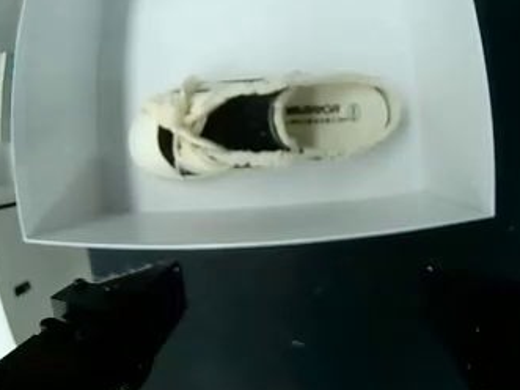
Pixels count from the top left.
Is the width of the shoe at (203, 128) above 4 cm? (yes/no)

yes

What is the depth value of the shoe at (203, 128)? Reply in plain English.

In this image, the depth of the shoe at (203, 128) is roughly 28.4 cm.

